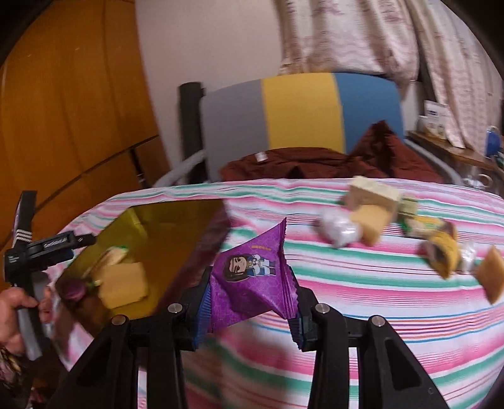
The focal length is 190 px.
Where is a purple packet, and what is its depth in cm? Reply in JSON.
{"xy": [252, 280], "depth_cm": 8.3}
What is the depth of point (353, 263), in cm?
22.1
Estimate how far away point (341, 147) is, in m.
0.819
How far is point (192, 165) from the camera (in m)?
0.929
